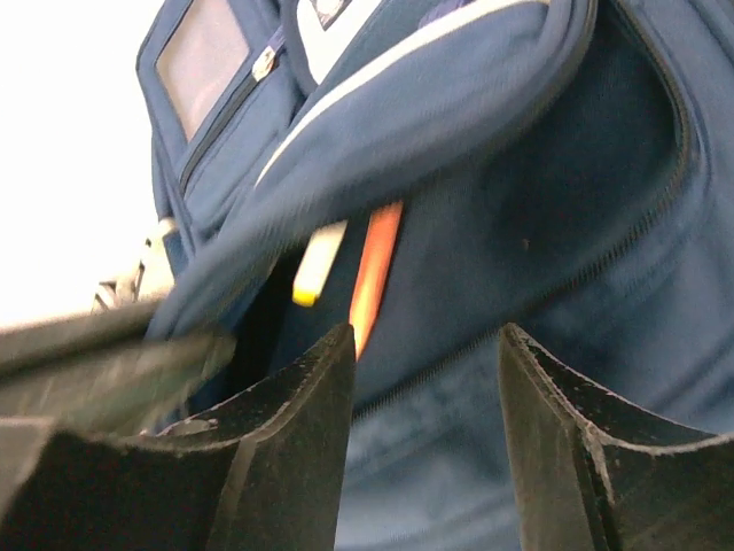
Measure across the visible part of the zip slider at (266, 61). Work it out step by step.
True size ~ 2.8 cm
Edge pixels: (255, 79), (284, 35)
Apparent size = sqrt((284 - 255)**2 + (79 - 35)**2) = 53 px
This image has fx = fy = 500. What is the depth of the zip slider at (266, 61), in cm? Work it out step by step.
Depth = focal length * true size / apparent size = 500 * 2.8 / 53 = 26.4 cm
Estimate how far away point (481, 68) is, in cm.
9.9
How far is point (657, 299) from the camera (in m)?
0.126
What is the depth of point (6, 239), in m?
0.480
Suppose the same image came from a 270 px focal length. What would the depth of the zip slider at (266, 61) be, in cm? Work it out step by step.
Depth = focal length * true size / apparent size = 270 * 2.8 / 53 = 14.3 cm
